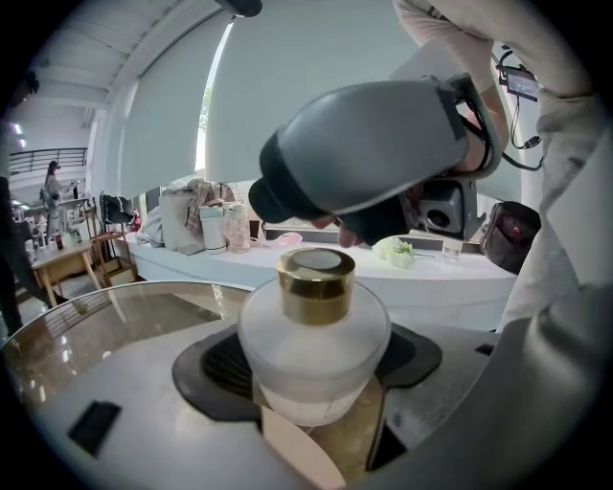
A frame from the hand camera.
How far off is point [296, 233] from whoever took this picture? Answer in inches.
about 26.4 in
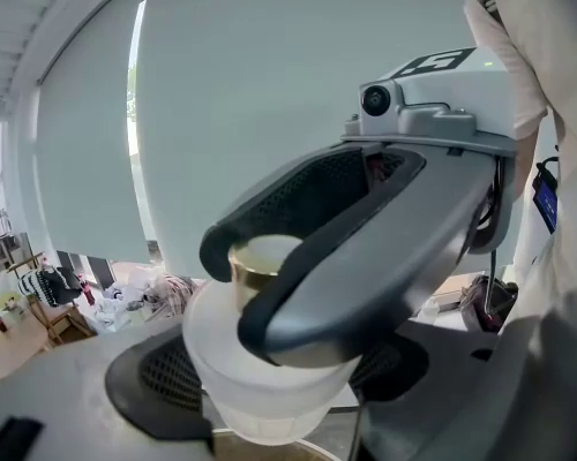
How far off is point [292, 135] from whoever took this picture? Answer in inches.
about 20.1 in
